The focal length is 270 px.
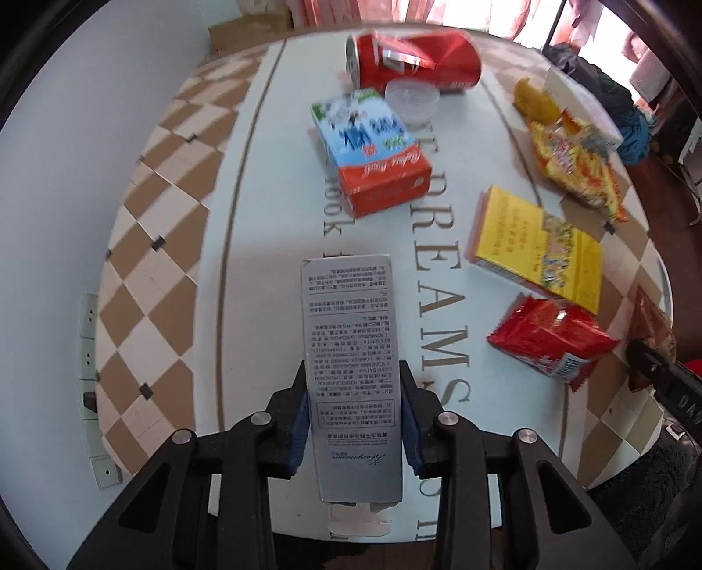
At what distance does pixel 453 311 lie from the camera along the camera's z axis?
14.3cm

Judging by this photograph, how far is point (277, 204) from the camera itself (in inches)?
6.73

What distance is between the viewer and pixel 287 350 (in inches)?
5.94

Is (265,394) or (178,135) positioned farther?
(178,135)

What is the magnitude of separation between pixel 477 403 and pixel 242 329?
5.77 inches

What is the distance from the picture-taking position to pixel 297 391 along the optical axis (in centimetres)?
9.0

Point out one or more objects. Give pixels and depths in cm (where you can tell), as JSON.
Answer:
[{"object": "yellow box", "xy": [535, 246], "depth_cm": 14.3}, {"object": "red packet", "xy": [553, 342], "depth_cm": 12.2}, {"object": "orange noodle packet", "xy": [575, 167]}, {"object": "clear lid", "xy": [413, 101]}, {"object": "milk carton", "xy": [373, 154], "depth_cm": 14.3}, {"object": "table", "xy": [263, 219], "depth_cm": 16.9}]

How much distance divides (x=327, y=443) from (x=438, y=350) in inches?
3.19

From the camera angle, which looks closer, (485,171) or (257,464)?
(257,464)

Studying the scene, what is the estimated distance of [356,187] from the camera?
140 mm

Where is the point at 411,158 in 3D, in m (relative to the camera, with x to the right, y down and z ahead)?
(0.036, -0.082, 0.141)

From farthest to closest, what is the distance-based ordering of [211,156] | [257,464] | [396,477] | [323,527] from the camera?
[211,156] → [323,527] → [396,477] → [257,464]

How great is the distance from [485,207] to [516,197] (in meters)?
0.028

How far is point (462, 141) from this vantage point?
0.539 feet

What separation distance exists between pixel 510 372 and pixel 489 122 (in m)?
0.193

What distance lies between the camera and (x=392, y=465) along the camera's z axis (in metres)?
0.084

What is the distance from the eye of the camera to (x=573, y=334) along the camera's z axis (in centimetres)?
11.8

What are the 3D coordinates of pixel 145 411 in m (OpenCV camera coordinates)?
(-0.167, 0.093, 0.157)
